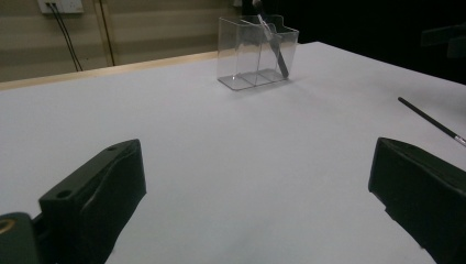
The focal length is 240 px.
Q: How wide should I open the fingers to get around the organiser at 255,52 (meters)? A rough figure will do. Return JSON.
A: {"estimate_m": 0.13}
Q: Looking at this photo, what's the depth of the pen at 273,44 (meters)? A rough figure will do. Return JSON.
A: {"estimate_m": 0.37}
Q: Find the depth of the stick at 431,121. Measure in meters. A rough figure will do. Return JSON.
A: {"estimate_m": 0.35}
